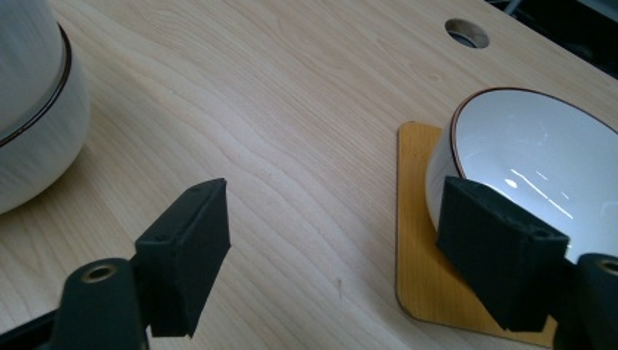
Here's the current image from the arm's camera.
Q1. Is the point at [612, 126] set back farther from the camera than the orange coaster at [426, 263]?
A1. yes

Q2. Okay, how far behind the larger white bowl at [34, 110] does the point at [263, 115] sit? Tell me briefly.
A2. Around 105 mm, I think.

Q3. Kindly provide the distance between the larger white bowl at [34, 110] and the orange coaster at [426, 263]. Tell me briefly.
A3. Best guess: 196 mm.

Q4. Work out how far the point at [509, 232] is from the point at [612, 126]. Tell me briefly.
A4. Around 326 mm, point to point.

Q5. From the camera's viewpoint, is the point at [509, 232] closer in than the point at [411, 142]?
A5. yes

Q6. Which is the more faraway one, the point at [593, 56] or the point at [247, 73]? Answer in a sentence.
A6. My answer is the point at [593, 56].

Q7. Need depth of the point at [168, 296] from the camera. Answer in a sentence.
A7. Its depth is about 67 mm.

